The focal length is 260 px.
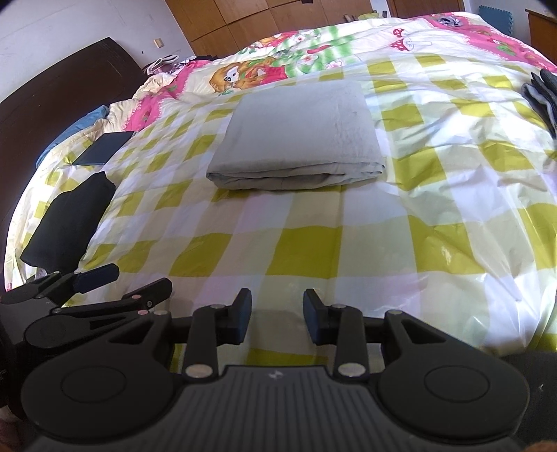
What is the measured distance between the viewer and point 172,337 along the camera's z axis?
83 millimetres

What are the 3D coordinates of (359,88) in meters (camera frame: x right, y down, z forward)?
(0.128, -0.227, 0.340)

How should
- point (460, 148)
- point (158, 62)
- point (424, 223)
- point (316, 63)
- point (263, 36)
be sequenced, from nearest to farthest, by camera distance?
point (424, 223) < point (460, 148) < point (316, 63) < point (158, 62) < point (263, 36)

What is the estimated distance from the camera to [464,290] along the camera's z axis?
5.32 inches

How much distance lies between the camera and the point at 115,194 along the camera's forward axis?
47.2 centimetres

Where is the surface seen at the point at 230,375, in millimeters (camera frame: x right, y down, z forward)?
(-11, 34, 55)

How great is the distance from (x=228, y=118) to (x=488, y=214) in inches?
17.33

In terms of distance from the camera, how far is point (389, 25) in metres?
0.65

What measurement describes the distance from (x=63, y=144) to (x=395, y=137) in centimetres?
100.7

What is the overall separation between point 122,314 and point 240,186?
0.648 feet

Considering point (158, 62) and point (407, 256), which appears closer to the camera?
point (407, 256)

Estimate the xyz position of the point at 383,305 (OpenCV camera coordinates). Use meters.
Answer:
(0.068, 0.045, 0.150)

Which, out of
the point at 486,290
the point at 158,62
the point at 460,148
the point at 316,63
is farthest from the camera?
the point at 158,62

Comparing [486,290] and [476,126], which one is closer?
[486,290]

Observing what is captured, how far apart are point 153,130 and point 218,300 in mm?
678

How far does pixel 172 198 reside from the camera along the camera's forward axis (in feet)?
1.16

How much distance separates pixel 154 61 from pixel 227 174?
197.1 centimetres

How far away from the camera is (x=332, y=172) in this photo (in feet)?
0.83

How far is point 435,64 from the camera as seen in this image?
1.166 ft

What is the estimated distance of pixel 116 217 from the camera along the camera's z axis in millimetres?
401

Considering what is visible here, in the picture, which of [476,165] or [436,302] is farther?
[476,165]

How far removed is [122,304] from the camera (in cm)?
14.5

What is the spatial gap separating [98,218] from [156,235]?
24.1 centimetres
